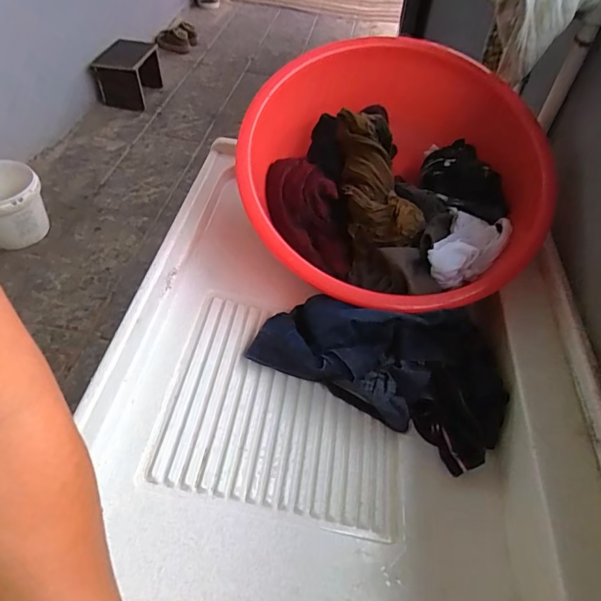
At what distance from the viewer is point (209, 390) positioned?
1.821ft

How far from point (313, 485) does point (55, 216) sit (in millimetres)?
1671

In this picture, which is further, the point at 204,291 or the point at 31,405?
the point at 204,291

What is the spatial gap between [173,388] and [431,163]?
49.1 centimetres

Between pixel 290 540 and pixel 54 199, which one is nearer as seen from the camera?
pixel 290 540

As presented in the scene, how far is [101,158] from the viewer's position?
212.4 centimetres

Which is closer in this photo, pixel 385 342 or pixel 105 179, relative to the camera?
pixel 385 342

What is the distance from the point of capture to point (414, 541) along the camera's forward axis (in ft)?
1.617

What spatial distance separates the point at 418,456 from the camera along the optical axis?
1.837 feet

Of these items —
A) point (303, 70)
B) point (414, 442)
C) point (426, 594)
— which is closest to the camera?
point (426, 594)

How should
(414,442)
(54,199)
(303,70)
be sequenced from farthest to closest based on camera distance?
(54,199) > (303,70) > (414,442)

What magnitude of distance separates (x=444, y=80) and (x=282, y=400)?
0.539m

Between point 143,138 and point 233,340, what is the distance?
1.968 metres

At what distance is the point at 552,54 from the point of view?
26.69 inches

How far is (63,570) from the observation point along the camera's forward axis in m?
0.274

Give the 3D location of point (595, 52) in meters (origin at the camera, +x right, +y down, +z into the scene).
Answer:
(0.422, -0.353, 0.660)

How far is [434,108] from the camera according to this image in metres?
0.755

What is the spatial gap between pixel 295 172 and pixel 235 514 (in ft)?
1.464

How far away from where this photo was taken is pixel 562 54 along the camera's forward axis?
0.677 m

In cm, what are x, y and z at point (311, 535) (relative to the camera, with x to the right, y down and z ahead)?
(1.1, 24.0, 47.4)

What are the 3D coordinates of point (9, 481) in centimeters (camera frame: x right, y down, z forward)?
(-16.1, 10.0, 25.6)

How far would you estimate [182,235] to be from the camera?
66.8 cm

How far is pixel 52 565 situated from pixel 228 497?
0.225 meters
